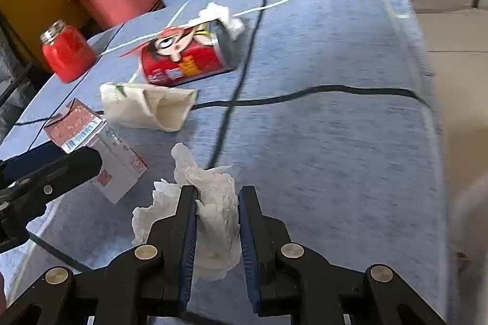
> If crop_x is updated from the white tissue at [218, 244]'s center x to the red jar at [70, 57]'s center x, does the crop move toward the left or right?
Left.
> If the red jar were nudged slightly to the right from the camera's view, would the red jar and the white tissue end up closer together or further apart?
Closer together.
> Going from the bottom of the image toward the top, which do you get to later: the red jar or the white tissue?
The red jar.
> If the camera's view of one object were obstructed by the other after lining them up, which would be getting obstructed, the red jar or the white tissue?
The red jar.
